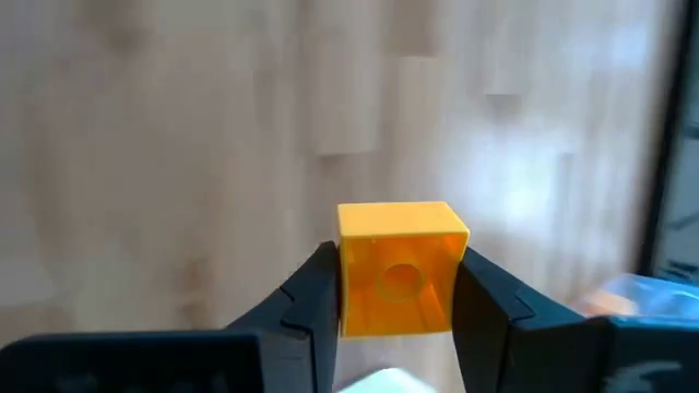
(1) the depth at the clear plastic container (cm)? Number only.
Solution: 37.2
